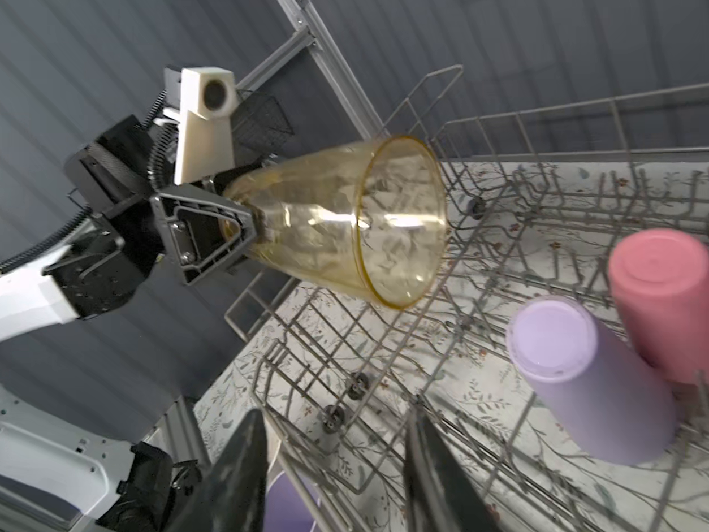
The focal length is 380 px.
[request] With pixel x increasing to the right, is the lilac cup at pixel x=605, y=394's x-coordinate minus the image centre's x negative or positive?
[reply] positive
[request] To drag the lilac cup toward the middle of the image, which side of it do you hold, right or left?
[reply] left
